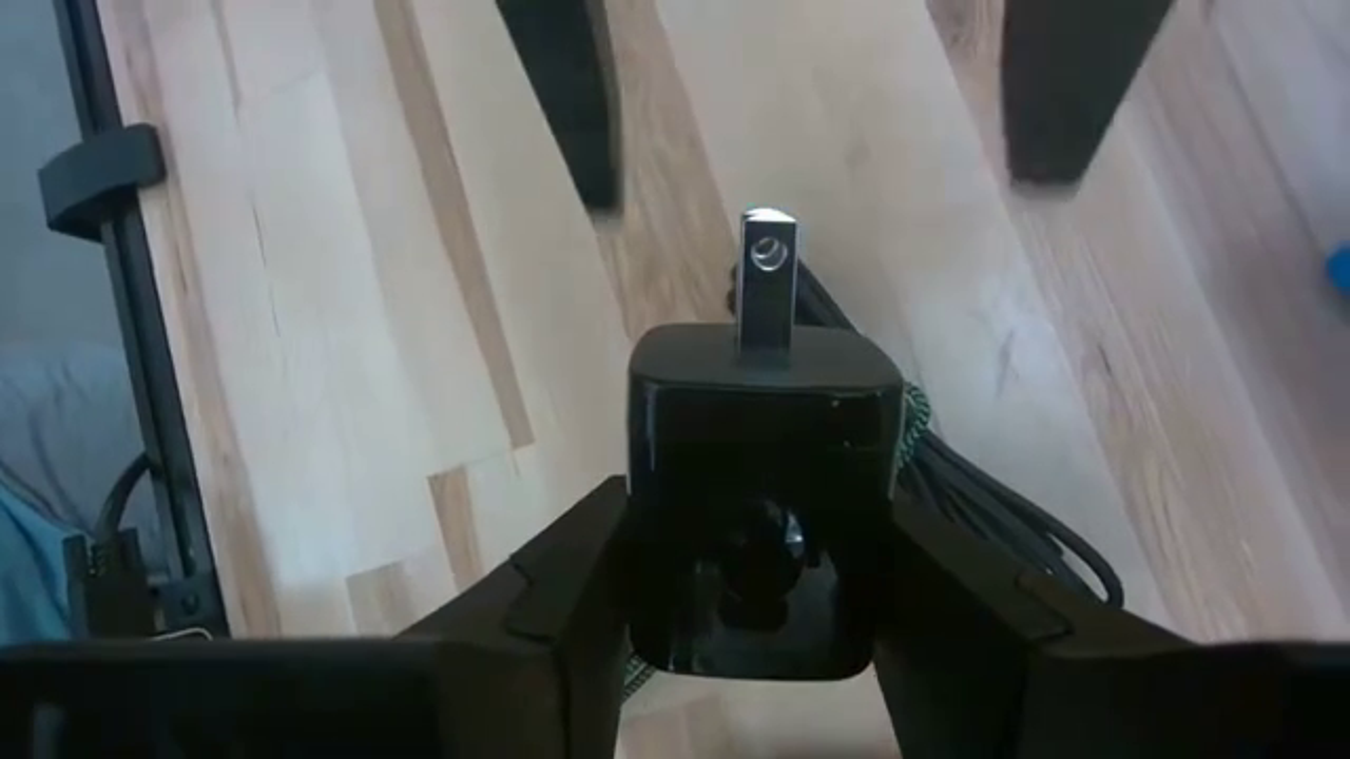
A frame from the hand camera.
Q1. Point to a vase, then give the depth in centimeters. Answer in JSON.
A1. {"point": null, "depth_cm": null}

